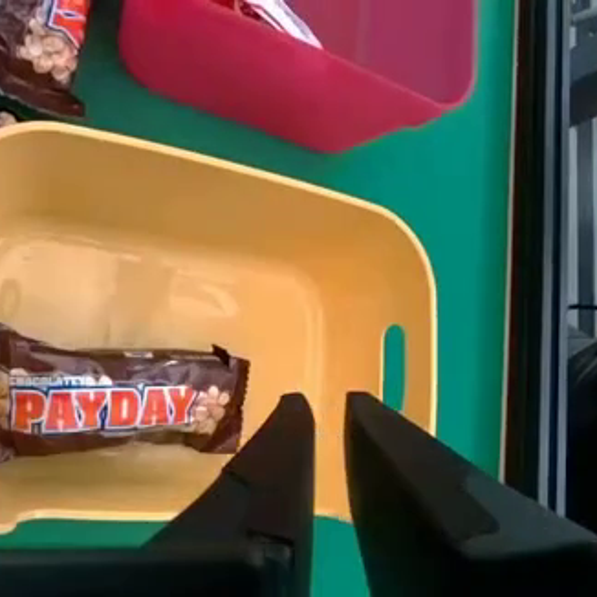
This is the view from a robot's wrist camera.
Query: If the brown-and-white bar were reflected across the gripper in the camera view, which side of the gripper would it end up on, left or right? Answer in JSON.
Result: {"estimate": "right"}
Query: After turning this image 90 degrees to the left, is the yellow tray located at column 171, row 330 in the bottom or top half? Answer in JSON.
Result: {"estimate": "bottom"}
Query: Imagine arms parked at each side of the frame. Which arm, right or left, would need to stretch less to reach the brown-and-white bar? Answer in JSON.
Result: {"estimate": "left"}
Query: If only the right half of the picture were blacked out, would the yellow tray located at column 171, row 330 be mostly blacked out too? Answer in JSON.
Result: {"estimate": "no"}
